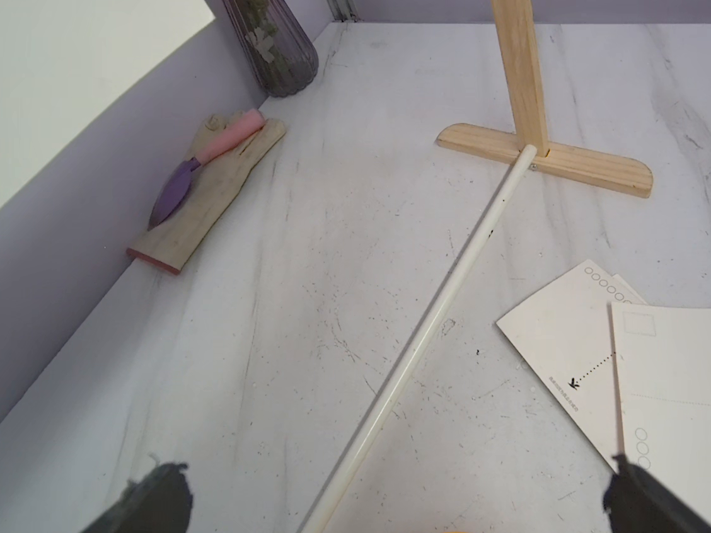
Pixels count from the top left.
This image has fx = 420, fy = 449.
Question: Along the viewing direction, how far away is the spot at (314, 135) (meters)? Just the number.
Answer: 0.589

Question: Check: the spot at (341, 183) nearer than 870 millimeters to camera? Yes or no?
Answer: yes

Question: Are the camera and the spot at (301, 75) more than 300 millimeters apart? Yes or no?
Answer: yes

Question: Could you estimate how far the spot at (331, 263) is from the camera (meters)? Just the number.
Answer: 0.459

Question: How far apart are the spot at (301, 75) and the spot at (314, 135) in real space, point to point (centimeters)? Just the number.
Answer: 11.8

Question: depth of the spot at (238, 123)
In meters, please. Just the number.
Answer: 0.599

